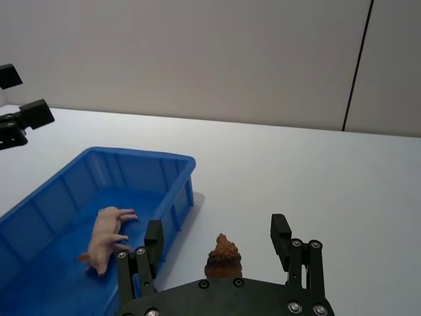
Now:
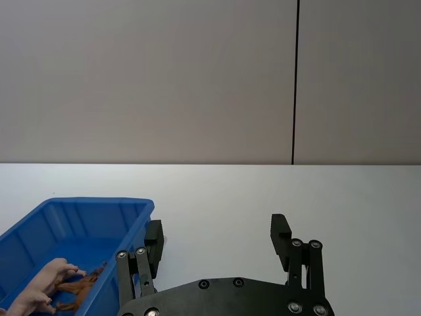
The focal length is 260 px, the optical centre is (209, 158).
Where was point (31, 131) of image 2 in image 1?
[72, 76]
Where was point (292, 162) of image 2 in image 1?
[343, 129]
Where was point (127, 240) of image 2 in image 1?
[168, 200]
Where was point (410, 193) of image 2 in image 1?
out of view
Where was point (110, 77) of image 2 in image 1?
[153, 20]
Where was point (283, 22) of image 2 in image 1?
out of view
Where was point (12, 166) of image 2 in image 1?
[56, 111]
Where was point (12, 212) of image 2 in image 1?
[56, 156]
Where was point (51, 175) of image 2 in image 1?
[91, 123]
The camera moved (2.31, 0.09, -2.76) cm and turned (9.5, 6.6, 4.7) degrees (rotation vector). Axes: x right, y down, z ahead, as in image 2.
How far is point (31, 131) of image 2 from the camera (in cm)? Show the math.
Same point in image 1: (72, 76)
Lens distortion: small
Corrected for the turn = (72, 76) rotated by (-9.5, -6.6, -4.7) degrees = (32, 130)
Parallax in x = 32 - 31 = 1 px, too small to triangulate
Depth ~ 67.4 cm
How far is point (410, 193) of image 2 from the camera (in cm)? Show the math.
Same point in image 1: out of view, so can't triangulate
Depth ~ 43.7 cm
